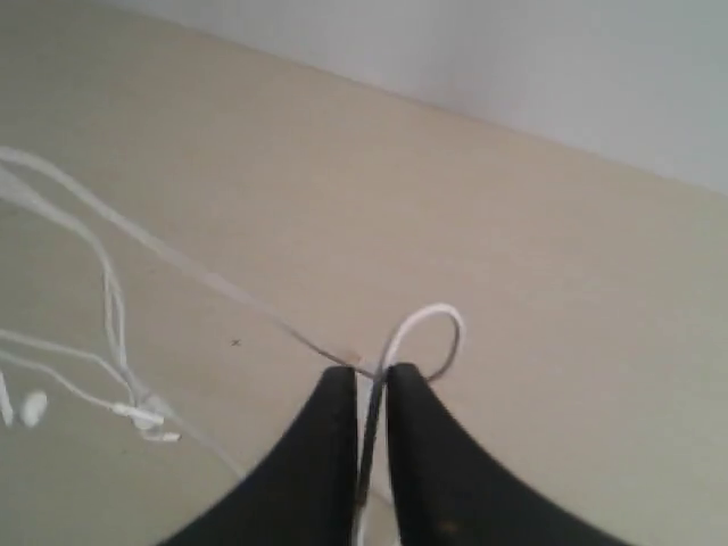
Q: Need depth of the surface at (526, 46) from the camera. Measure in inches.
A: 22.7 inches
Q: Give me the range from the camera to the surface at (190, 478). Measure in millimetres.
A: 503 millimetres
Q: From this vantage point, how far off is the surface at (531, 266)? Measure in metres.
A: 0.609 metres
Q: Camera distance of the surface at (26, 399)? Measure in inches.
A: 21.1 inches
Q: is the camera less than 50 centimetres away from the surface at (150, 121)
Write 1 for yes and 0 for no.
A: 0
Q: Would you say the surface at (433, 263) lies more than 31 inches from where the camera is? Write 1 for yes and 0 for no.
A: 0
